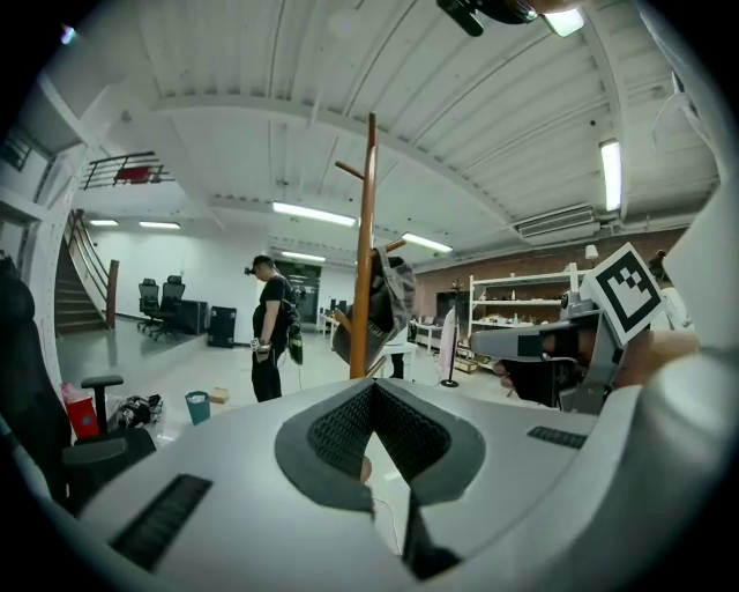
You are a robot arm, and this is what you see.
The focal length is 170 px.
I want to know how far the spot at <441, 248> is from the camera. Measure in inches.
Maybe 127.2 inches.
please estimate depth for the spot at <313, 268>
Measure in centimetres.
Roughly 503.0 centimetres.
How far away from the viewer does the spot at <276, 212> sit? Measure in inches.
Roughly 109.3 inches from the viewpoint.
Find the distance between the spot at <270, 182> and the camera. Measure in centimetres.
I'd estimate 209.5 centimetres.
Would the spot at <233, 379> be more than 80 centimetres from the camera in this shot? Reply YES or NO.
YES.
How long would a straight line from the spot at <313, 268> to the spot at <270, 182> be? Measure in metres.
Somewhere around 3.078 metres.
